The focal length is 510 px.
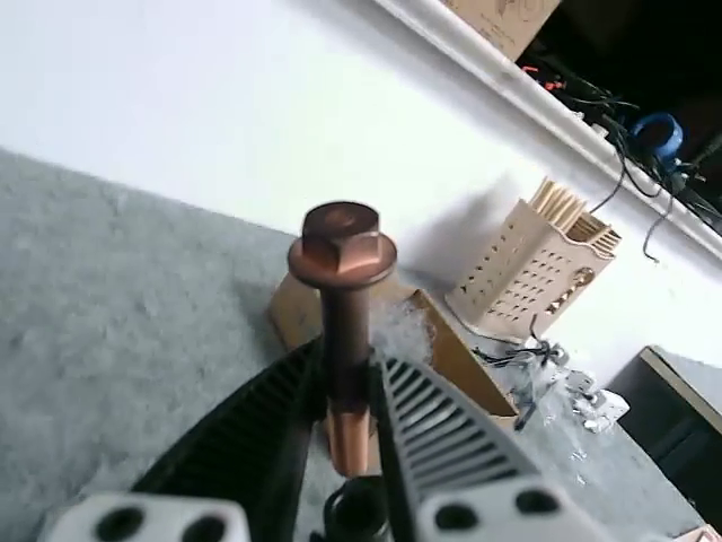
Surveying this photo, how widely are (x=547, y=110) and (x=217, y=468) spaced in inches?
24.72

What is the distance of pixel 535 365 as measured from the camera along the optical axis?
23.23 inches

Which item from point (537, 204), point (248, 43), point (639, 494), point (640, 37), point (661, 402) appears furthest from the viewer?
point (661, 402)

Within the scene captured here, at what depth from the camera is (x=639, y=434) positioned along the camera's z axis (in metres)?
1.336

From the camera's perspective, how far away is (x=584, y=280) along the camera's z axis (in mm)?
635

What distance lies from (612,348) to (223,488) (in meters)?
1.191

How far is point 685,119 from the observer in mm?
1023

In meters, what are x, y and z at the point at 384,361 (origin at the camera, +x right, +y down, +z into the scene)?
(0.005, 0.021, 0.117)

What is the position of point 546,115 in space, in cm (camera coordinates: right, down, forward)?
(22.6, -18.9, 62.3)

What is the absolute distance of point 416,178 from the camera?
23.16 inches

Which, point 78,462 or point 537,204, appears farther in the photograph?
point 537,204

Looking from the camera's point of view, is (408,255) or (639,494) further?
(408,255)

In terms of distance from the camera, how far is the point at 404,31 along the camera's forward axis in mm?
479

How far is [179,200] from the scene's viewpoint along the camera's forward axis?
1.578 feet

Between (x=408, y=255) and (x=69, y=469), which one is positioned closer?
(x=69, y=469)

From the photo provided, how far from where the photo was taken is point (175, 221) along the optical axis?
0.447 meters

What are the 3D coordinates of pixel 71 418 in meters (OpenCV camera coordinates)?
(-0.139, 0.071, 0.244)

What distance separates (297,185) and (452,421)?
1.477 feet

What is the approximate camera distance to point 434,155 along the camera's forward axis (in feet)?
1.900

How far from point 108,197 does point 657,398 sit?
4.504 feet

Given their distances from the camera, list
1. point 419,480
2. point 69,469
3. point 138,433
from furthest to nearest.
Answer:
point 138,433 → point 69,469 → point 419,480

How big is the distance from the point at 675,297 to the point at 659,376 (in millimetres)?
322

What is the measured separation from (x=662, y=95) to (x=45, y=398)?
110.5 cm
